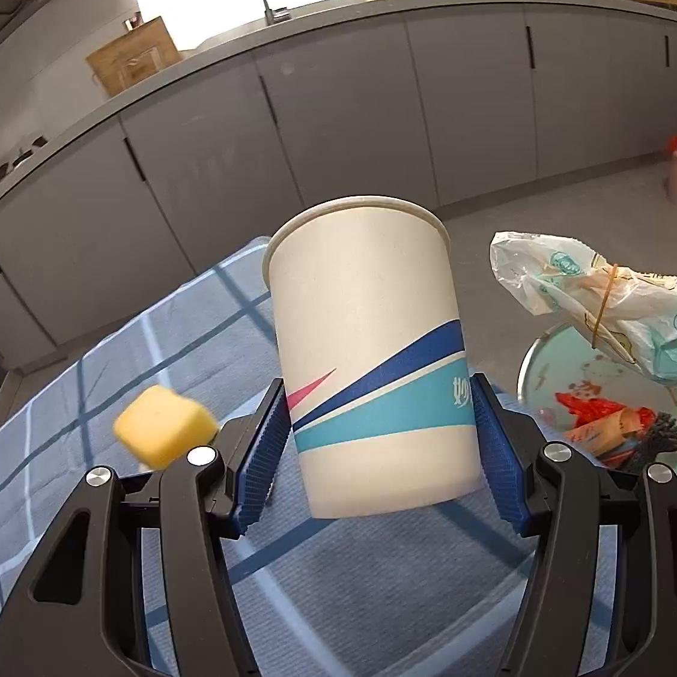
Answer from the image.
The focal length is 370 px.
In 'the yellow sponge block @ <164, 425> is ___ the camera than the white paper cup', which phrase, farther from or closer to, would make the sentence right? Farther from.
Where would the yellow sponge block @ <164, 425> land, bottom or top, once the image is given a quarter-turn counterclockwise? Bottom.
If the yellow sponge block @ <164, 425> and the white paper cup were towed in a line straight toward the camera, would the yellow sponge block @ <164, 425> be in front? No.
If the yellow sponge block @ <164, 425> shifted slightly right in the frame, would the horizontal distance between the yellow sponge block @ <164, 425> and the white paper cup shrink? Yes.
